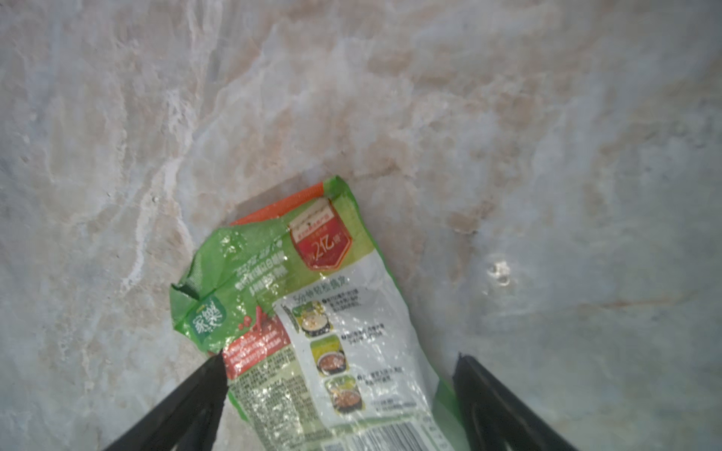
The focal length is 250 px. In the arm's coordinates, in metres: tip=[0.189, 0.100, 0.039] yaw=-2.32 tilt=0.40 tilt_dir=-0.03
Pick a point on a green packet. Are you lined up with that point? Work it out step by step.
Green packet: at (329, 315)
Spot straight below the gripper: (348, 344)
Gap right in the image ≈ -0.009 m
Gap up in the image ≈ 0.011 m
Image right, in the arm's axes = (cos(yaw), sin(yaw)) = (cos(-2.32), sin(-2.32)) = (-0.681, -0.732)
Image up, in the arm's axes = (-sin(yaw), cos(yaw)) = (0.732, -0.681)
Move = gap right × image right + gap up × image up = -0.009 × (-0.681, -0.732) + 0.011 × (0.732, -0.681) = (0.014, -0.001) m
Goal = tip + move = (0.189, 0.100) + (0.014, -0.001) = (0.203, 0.099) m
Length of the move = √(0.014² + (-0.001)²) = 0.014 m
Lined up (within 0.02 m)? 0.014 < 0.02, so yes
